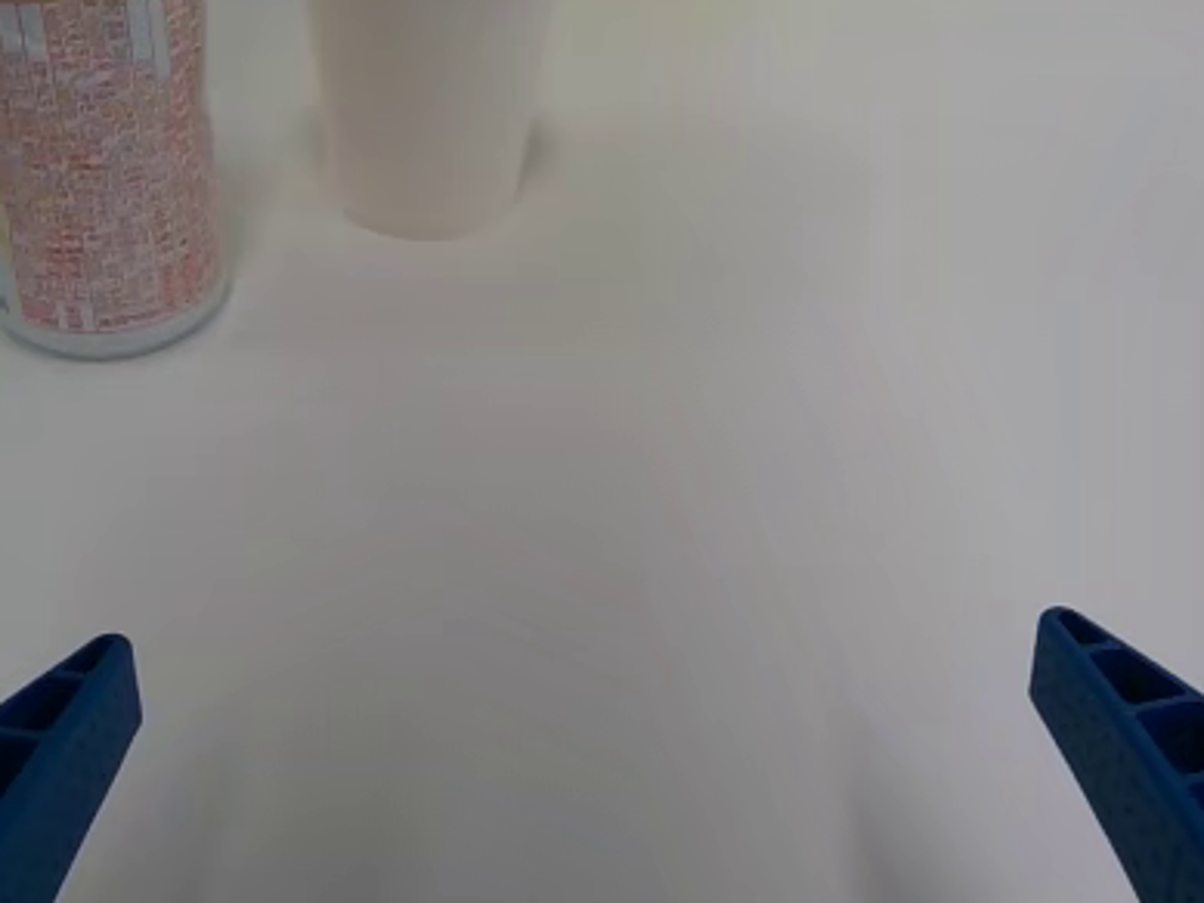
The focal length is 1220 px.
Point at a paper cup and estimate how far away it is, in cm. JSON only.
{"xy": [431, 38], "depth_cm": 27.9}
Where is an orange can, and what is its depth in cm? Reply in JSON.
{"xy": [54, 13], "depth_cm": 21.9}
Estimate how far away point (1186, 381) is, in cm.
31.1
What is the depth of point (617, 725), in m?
0.213
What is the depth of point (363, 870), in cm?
18.8
